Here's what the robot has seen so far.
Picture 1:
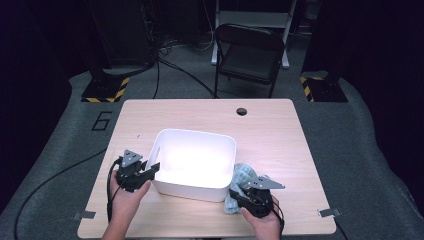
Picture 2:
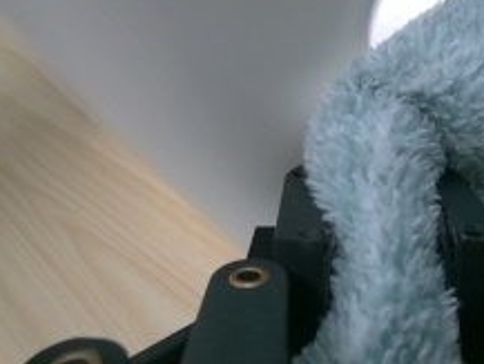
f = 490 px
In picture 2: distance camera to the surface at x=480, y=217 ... 7.4 cm
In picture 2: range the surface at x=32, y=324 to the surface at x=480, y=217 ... 20.3 cm
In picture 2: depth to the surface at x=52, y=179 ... 27.9 cm
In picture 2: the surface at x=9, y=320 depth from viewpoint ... 23.1 cm
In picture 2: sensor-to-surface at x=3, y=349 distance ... 22.2 cm
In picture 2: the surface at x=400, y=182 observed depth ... 7.7 cm
